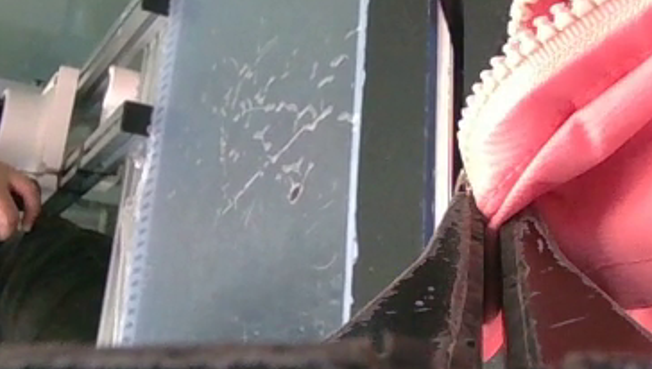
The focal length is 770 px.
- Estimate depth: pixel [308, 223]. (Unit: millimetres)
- ~419 mm
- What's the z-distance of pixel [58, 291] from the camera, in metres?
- ~0.920 m
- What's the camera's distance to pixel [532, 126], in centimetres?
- ~11.7 cm
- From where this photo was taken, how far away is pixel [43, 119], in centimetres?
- ~96.6 cm
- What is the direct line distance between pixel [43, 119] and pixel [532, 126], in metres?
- ~0.920 m
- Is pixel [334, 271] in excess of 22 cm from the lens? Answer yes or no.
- yes
